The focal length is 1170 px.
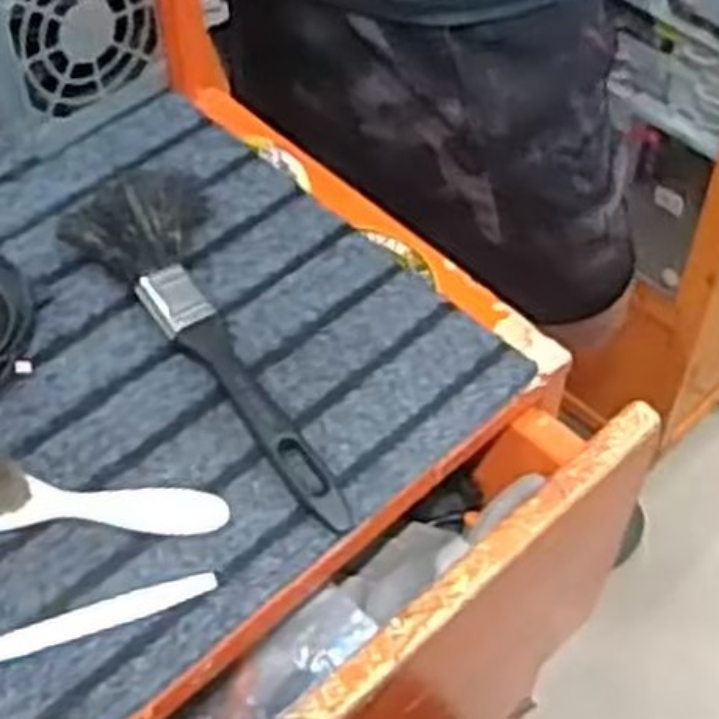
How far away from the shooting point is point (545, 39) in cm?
74.4

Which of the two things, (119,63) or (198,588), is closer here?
(198,588)

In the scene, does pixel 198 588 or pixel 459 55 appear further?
pixel 459 55

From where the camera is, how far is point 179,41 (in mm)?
647

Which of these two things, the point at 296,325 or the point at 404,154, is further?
the point at 404,154

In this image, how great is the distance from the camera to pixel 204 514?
49.4 centimetres

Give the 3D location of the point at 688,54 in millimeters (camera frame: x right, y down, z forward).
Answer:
(279, -255, 1014)

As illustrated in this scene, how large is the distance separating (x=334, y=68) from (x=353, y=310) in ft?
0.77

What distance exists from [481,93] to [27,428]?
354 millimetres

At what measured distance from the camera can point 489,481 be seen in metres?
0.60

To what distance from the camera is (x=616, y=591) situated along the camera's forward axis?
132.7 centimetres

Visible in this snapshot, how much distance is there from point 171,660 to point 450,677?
41.5 cm

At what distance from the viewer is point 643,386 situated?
1283 millimetres

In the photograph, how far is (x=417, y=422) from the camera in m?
0.53

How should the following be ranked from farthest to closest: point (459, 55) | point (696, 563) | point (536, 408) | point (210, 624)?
point (696, 563)
point (459, 55)
point (536, 408)
point (210, 624)

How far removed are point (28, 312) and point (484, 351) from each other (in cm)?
21.0

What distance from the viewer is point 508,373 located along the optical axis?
0.54 metres

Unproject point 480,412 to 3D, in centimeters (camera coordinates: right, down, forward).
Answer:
(5.5, 2.5, 53.3)

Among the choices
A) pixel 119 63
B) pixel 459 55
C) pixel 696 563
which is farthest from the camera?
pixel 696 563

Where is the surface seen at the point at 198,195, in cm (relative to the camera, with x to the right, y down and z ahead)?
(-7.9, -7.9, 61.0)

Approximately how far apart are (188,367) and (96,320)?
5.3cm

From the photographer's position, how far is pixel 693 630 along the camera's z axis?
1319 mm

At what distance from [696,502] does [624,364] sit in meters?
0.23
